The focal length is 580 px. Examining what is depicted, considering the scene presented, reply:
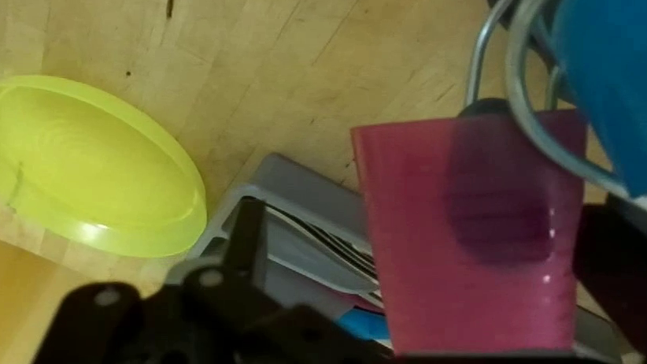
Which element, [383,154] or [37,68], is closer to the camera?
[383,154]

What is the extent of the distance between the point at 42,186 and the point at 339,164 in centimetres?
25.8

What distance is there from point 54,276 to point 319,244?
1369 mm

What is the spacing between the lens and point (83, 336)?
3.78 inches

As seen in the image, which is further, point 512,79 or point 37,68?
point 37,68

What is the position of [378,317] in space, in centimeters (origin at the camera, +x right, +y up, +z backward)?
(4.5, -11.1, -48.1)

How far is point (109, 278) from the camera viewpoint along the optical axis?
0.581 meters

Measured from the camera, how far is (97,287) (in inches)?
4.21

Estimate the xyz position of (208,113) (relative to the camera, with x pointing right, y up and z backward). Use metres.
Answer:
(-0.073, 0.043, -0.360)

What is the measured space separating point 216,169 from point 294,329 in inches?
12.59

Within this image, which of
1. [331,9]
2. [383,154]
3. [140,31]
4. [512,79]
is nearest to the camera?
[512,79]

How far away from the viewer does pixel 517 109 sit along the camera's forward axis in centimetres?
15.0

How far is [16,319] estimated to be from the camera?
1446 millimetres

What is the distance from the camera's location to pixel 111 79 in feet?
1.162

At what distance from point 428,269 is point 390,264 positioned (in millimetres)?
12

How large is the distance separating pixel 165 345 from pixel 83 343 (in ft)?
0.069

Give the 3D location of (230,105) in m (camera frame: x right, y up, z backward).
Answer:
(-0.057, 0.047, -0.350)

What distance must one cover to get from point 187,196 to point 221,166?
0.048 metres

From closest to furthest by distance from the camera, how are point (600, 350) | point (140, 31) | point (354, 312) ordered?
point (140, 31) < point (600, 350) < point (354, 312)

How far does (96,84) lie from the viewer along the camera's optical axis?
361mm

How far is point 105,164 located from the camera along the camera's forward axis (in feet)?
1.400

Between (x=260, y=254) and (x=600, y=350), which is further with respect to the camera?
(x=600, y=350)

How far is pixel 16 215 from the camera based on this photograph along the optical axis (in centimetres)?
52.1
